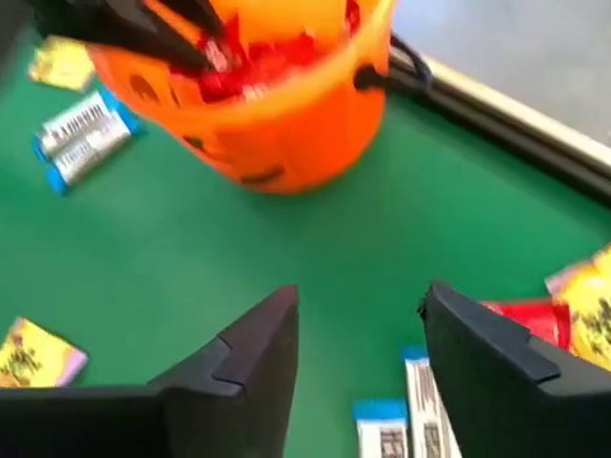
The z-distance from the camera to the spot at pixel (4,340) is 339mm.
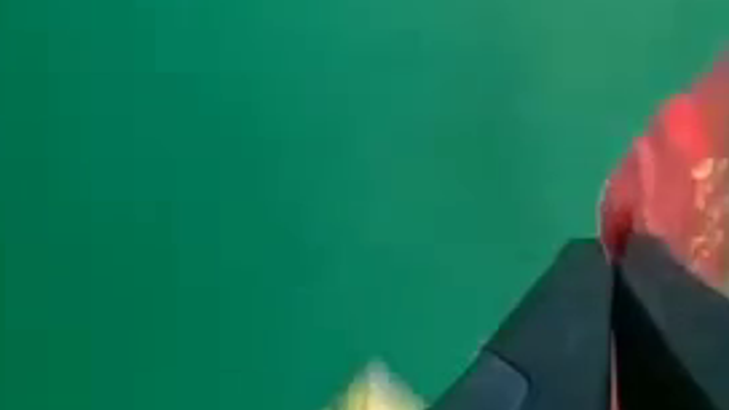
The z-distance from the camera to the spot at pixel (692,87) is 201mm.
